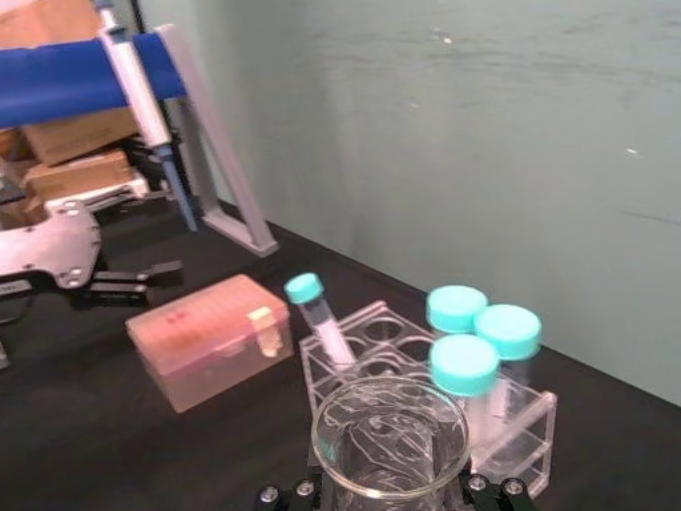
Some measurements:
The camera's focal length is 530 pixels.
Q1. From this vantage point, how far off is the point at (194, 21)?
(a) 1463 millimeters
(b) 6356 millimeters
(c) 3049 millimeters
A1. a

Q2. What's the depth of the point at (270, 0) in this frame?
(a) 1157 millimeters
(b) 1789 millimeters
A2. a

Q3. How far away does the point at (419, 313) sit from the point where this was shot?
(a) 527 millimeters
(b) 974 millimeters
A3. a

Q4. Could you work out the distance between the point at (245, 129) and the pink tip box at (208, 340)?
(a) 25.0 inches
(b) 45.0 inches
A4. b

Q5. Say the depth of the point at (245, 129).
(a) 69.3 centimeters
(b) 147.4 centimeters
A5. b

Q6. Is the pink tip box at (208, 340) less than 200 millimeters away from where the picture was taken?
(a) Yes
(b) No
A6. b

